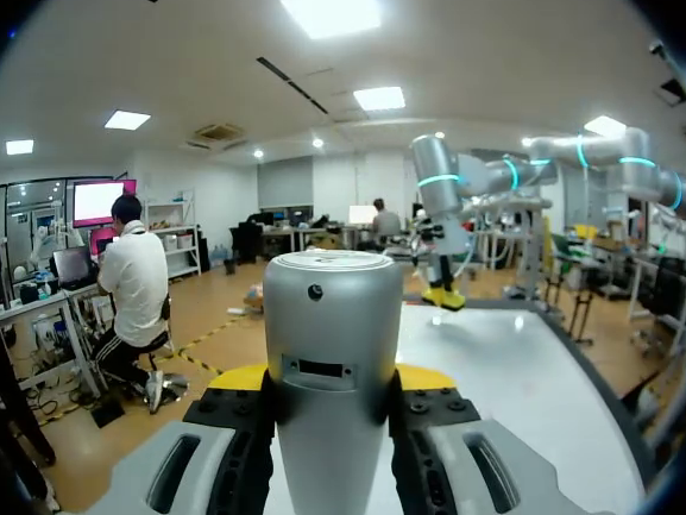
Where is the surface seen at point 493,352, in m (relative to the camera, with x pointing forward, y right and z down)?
(0.438, 0.321, 0.201)

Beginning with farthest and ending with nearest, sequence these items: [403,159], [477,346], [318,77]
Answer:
[403,159] → [318,77] → [477,346]

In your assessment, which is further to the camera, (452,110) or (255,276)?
(255,276)

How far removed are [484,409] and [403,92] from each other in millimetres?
3379

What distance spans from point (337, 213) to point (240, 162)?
2.667 metres

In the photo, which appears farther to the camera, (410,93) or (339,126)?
(339,126)

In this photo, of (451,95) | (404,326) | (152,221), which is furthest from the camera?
(152,221)

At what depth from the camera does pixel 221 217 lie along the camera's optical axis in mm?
5140

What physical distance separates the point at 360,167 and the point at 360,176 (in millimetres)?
206

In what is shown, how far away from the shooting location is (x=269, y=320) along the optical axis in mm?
82

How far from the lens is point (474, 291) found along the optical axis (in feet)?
10.056

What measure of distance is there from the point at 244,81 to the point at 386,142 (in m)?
3.146

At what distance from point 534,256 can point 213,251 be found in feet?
18.264

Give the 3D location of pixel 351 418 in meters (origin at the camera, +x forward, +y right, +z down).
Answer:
(0.074, 0.003, 0.055)

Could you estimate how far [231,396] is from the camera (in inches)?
2.82

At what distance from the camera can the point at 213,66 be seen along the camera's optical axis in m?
1.709

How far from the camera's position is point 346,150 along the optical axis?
5019 mm

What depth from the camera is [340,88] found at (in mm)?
2610

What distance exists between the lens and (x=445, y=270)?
59.5cm

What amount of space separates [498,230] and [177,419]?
18.091 feet

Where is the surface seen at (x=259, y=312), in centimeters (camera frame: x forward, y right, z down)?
(269.9, -93.9, 62.1)

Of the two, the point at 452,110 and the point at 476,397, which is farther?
the point at 452,110

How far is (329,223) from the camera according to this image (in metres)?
5.201
